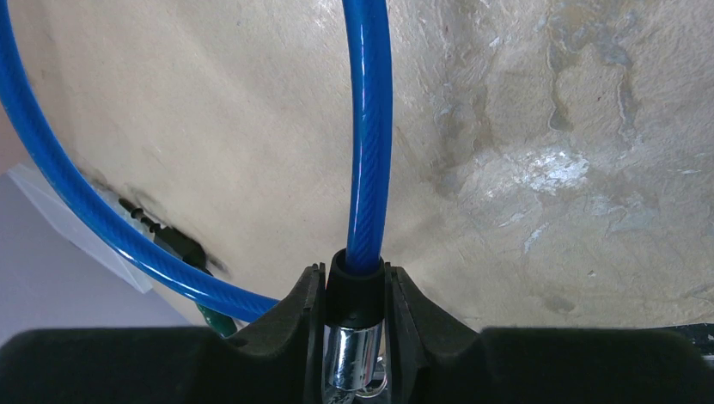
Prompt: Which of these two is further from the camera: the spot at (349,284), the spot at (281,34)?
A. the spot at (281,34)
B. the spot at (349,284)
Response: A.

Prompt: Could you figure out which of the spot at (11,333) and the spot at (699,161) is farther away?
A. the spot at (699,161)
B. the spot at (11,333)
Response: B.

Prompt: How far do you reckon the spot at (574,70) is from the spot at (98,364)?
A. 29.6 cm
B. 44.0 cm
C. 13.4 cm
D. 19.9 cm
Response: C.

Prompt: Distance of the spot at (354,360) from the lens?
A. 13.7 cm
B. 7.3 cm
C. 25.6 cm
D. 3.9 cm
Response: A.

